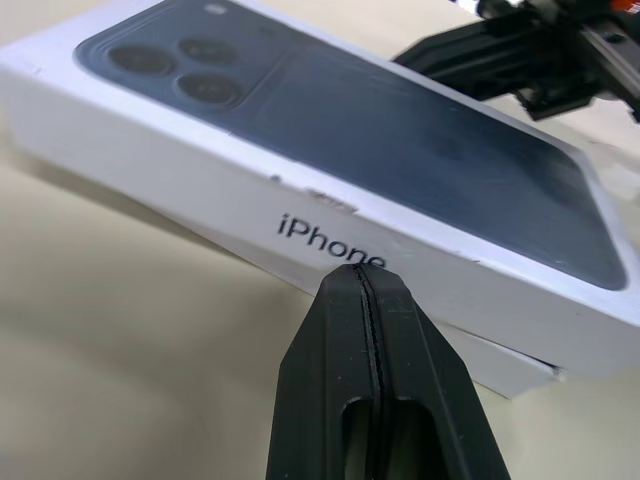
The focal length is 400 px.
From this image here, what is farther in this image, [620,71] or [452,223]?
[620,71]

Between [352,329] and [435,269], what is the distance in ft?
0.117

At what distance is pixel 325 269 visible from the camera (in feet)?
0.337

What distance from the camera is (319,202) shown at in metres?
0.089

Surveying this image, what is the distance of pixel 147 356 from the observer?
0.101 m

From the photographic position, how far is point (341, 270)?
0.091 m

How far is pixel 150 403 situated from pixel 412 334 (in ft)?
0.220

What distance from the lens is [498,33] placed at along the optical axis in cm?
15.1

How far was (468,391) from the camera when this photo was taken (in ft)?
0.200

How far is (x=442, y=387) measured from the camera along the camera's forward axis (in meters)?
0.059

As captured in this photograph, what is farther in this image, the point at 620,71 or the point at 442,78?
the point at 442,78

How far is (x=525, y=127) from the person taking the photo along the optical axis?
157 mm

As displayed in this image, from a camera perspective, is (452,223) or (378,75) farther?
(378,75)

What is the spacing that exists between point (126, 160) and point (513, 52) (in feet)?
0.479

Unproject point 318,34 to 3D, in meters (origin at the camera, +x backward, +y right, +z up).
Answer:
(-0.157, 0.000, 0.083)

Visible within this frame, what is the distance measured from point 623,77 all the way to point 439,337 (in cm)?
12.5

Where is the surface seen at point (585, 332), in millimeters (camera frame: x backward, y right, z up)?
(-97, 66, -23)

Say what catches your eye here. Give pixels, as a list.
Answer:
- lid (330,131)
